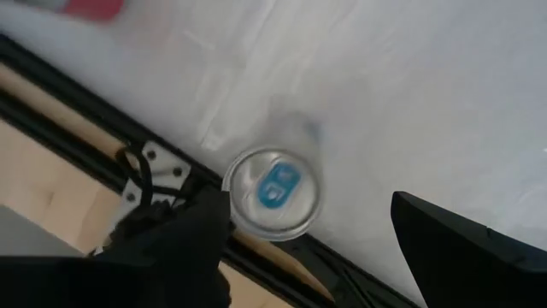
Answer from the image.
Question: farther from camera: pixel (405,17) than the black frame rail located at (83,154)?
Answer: nope

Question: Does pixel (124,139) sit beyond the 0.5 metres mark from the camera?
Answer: nope

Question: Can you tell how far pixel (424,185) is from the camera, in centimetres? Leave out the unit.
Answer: 26.8

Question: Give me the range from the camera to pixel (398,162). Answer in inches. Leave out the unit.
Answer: 10.4

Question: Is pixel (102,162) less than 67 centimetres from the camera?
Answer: yep

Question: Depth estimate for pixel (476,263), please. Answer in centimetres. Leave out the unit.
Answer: 6.2

